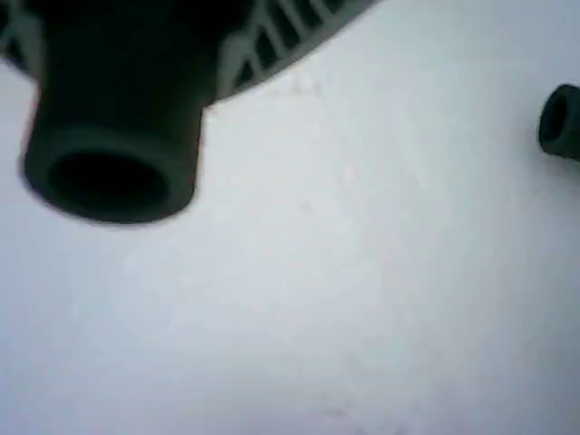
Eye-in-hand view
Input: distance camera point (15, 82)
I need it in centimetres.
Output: 19.5 centimetres
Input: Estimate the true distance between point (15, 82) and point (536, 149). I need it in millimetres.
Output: 251 millimetres
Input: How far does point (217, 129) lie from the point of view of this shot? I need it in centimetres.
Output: 19.9 centimetres
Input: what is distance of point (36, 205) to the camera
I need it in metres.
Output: 0.219 metres
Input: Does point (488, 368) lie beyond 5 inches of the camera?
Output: Yes
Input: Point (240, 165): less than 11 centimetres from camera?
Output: No
